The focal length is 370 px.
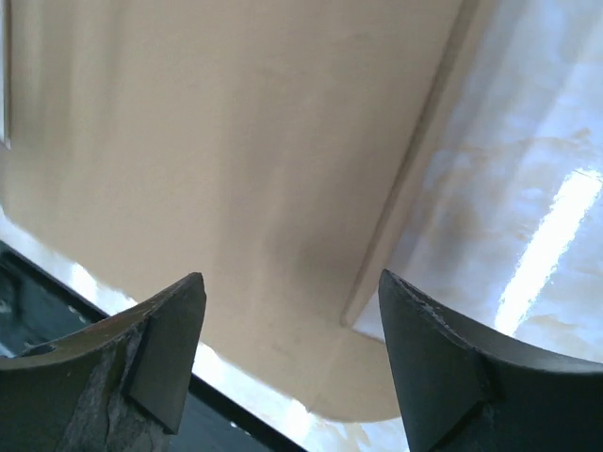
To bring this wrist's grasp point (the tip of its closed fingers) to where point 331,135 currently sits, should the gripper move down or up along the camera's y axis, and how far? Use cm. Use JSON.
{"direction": "up", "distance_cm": 7.4}

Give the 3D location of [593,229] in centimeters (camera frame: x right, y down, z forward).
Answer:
(13.9, 0.0, 17.4)

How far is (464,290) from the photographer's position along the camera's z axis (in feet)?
0.68

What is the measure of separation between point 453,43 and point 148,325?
0.18 m

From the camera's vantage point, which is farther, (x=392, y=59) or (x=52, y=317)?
(x=52, y=317)

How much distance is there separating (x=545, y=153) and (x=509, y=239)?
45 millimetres

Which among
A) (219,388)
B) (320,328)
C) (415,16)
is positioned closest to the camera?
(415,16)

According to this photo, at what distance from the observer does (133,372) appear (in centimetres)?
8.3

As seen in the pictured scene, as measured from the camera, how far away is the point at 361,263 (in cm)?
22.6

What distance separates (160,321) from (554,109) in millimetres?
189

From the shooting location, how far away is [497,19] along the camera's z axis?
172 millimetres

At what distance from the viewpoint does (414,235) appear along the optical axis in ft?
0.69

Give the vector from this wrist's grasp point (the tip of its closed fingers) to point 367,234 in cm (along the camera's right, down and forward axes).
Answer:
(4.3, -1.7, 7.1)

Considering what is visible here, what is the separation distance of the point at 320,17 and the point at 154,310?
0.18 m

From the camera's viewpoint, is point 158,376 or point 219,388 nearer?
point 158,376

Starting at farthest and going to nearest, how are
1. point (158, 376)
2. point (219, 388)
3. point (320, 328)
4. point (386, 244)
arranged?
point (219, 388), point (320, 328), point (386, 244), point (158, 376)

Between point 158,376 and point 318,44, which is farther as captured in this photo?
point 318,44

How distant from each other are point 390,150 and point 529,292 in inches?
4.12

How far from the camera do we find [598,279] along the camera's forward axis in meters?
0.18

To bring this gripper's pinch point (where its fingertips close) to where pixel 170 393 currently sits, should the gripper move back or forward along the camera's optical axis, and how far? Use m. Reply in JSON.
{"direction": "back", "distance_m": 0.042}

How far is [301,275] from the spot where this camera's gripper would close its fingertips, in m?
0.09

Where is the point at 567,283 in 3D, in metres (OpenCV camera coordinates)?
(0.134, 0.028, 0.183)

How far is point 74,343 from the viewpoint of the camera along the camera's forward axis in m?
0.08

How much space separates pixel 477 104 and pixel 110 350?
0.618 feet

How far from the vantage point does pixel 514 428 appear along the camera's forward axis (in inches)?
2.38

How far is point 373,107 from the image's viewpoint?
20.1 cm

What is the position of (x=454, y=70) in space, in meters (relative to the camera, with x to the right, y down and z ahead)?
(0.077, -0.080, 0.184)
